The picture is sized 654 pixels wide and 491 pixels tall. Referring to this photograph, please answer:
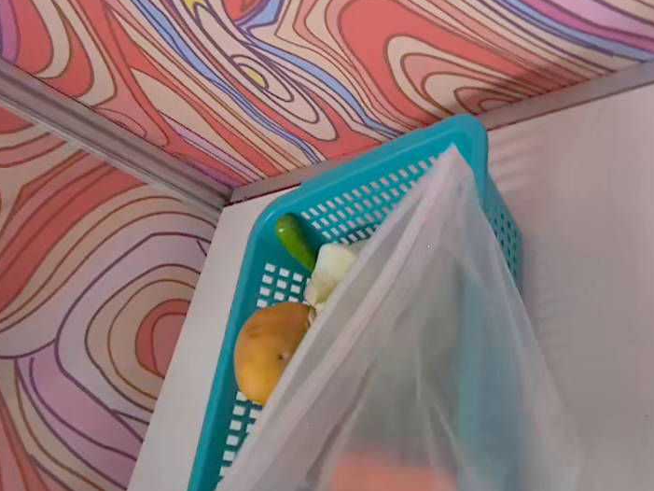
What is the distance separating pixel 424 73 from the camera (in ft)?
1.957

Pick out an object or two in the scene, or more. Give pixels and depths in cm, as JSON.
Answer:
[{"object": "potato", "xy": [270, 347], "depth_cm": 50.0}]

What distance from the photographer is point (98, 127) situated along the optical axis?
34.45 inches

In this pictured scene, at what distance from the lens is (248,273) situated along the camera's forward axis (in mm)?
583

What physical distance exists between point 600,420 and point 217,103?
21.61 inches

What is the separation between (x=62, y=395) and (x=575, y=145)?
65.1 centimetres

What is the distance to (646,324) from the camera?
1.265 feet

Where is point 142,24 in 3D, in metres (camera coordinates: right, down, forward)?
(-0.176, -0.210, 0.679)

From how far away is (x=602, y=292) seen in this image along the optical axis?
1.374ft

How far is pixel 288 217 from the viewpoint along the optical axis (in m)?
0.581

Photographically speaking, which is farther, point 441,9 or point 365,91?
point 365,91

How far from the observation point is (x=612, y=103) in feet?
1.550

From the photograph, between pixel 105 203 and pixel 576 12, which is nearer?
pixel 576 12

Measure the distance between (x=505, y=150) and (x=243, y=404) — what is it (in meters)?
0.297

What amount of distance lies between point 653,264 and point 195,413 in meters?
0.536

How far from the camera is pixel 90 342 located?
34.00 inches

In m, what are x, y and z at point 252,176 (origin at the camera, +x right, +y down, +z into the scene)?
(-0.093, -0.091, 0.907)

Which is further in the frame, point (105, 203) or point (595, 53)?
point (105, 203)
